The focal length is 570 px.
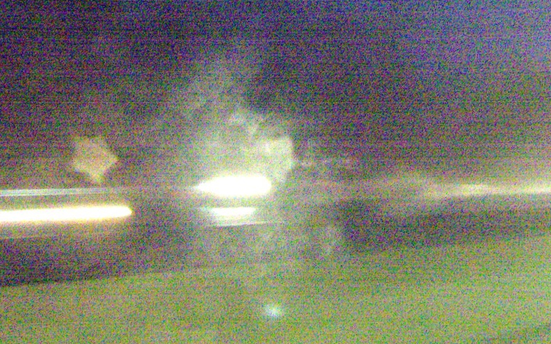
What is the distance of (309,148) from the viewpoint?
45153 mm

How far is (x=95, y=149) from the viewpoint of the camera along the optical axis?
114 ft

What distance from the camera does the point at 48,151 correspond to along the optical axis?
32.4m

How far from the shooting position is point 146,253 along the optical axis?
498cm

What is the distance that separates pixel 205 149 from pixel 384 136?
2365 centimetres

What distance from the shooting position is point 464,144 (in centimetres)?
5942

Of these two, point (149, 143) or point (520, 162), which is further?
point (520, 162)

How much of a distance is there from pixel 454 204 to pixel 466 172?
1786 inches

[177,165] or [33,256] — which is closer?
[33,256]

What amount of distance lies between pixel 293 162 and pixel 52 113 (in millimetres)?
17355

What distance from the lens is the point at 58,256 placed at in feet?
14.9

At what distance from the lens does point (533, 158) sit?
200 ft

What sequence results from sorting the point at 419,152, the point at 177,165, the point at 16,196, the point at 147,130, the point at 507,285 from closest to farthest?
the point at 507,285 → the point at 16,196 → the point at 177,165 → the point at 147,130 → the point at 419,152

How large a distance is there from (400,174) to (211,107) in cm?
1699

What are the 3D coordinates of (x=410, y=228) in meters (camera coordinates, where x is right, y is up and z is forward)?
(1.58, -0.63, 6.91)

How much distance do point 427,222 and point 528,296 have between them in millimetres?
2771

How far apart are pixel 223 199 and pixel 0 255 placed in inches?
353

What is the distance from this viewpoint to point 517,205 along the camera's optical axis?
8.14 metres

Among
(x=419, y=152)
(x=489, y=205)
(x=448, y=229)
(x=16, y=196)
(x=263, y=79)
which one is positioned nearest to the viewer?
(x=448, y=229)

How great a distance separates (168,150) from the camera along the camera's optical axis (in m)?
36.9

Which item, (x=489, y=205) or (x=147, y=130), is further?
(x=147, y=130)

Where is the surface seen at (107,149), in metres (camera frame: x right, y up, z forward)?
(-10.58, 1.35, 35.02)

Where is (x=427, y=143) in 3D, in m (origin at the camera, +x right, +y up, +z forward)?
(15.08, 2.79, 58.19)
